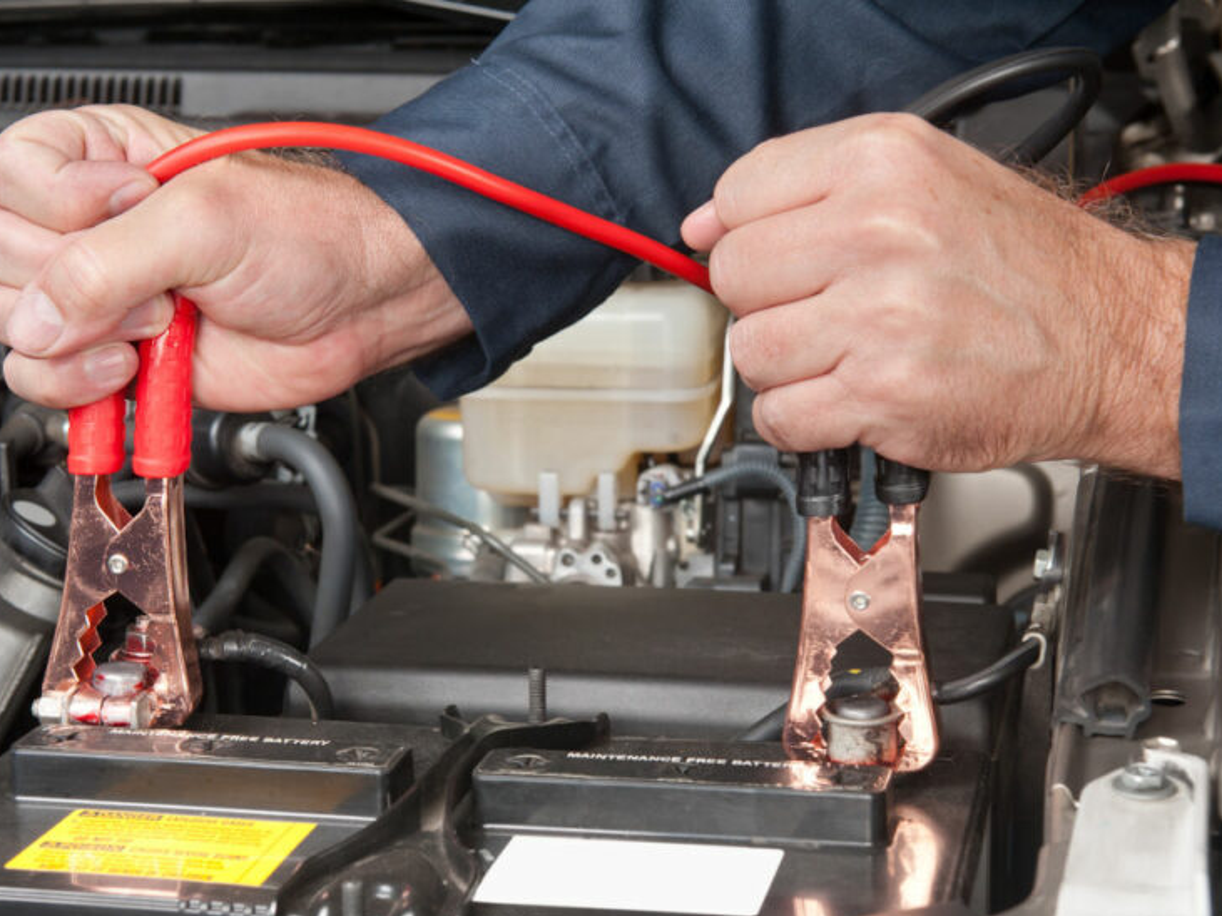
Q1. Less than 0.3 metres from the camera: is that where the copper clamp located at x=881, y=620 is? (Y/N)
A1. N.

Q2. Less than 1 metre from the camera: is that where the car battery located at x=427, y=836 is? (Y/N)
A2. Y.

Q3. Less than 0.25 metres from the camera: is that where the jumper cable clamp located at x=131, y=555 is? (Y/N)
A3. N.

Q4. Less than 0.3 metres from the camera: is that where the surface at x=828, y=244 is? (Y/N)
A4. N.

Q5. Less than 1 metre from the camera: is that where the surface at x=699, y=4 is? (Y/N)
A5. Y.

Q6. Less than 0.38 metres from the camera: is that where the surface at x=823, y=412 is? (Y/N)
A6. N.

